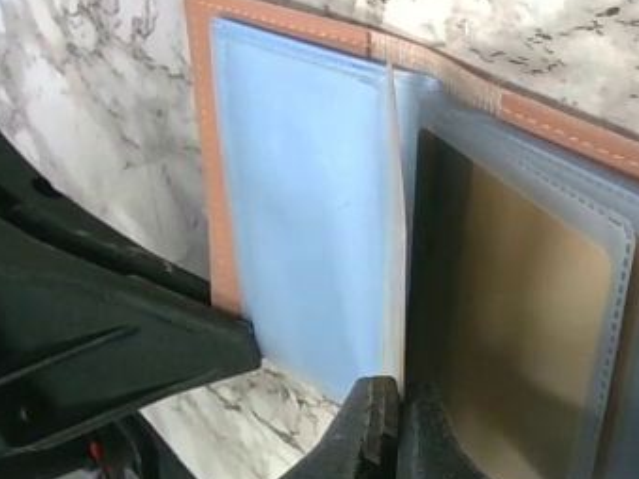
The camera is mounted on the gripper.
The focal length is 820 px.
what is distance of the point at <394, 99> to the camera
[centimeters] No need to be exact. 16 centimeters
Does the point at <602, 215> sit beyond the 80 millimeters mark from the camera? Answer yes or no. yes
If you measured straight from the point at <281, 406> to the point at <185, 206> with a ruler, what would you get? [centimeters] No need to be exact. 8 centimeters
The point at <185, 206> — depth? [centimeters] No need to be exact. 30 centimeters
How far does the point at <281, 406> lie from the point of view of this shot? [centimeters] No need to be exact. 27 centimeters
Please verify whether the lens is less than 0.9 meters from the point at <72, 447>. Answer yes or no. yes
